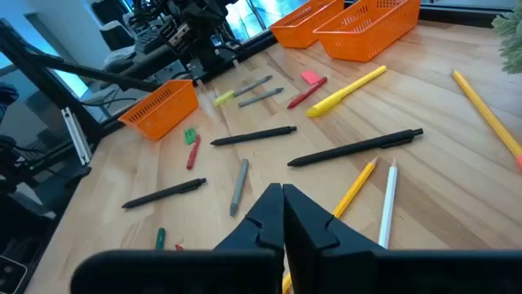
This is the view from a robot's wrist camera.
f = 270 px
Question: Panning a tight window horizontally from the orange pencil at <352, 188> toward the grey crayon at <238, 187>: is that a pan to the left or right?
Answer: left

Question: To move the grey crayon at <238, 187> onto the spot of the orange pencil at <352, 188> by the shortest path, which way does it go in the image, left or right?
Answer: right

